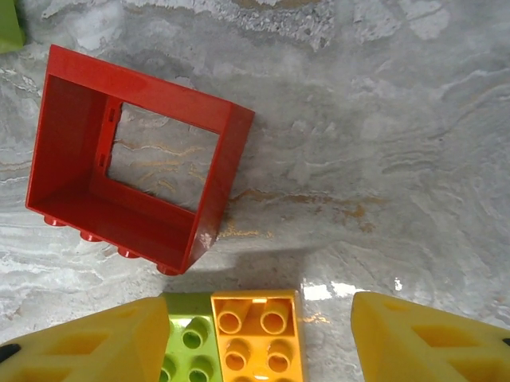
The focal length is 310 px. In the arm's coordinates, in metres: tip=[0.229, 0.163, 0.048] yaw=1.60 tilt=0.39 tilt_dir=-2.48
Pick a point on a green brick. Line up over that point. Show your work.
Green brick: pixel (192, 358)
Where the gripper would land: (279, 265)
Offset right in the picture ≈ -0.032 m
Offset up in the picture ≈ -0.035 m
Picture right, in the arm's axes = (cos(yaw), sin(yaw)) = (cos(1.60), sin(1.60)) = (-0.029, 1.000)
Picture up, in the arm's axes = (-sin(yaw), cos(yaw)) = (-1.000, -0.029)
Move = offset right × picture right + offset up × picture up = -0.032 × (-0.029, 1.000) + (-0.035) × (-1.000, -0.029) = (0.036, -0.031) m
Goal = tip + move = (0.229, 0.163) + (0.036, -0.031) = (0.265, 0.132) m
Length of the move = √(0.036² + (-0.031)²) = 0.048 m
Lined up already (within 0.02 m)? 0.048 ≥ 0.02, so no
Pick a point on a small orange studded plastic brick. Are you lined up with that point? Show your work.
Small orange studded plastic brick: pixel (257, 322)
Where the gripper would land: (279, 265)
Offset right in the picture ≈ -0.005 m
Offset up in the picture ≈ -0.017 m
Picture right, in the arm's axes = (cos(yaw), sin(yaw)) = (cos(1.60), sin(1.60)) = (-0.029, 1.000)
Picture up, in the arm's axes = (-sin(yaw), cos(yaw)) = (-1.000, -0.029)
Move = offset right × picture right + offset up × picture up = -0.005 × (-0.029, 1.000) + (-0.017) × (-1.000, -0.029) = (0.017, -0.005) m
Goal = tip + move = (0.229, 0.163) + (0.017, -0.005) = (0.246, 0.158) m
Length of the move = √(0.017² + (-0.005)²) = 0.018 m
Lined up (within 0.02 m)? 0.018 < 0.02, so yes
